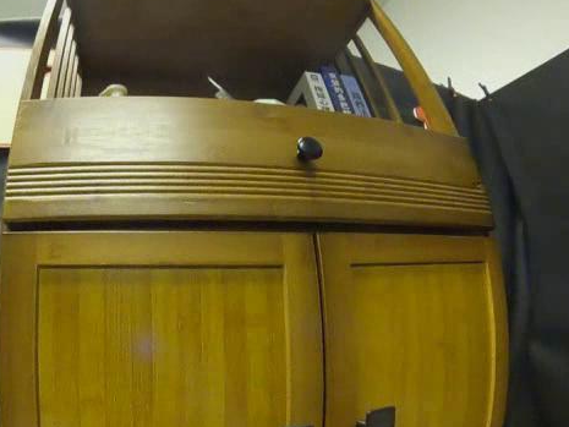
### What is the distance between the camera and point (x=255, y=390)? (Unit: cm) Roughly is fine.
28 centimetres

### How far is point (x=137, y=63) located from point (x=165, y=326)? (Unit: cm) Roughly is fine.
67 centimetres

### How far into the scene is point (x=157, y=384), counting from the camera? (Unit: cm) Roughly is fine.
26 centimetres

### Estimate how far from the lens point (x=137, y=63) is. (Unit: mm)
723 millimetres

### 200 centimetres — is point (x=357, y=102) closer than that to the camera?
Yes

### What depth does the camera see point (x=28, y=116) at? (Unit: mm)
293 millimetres

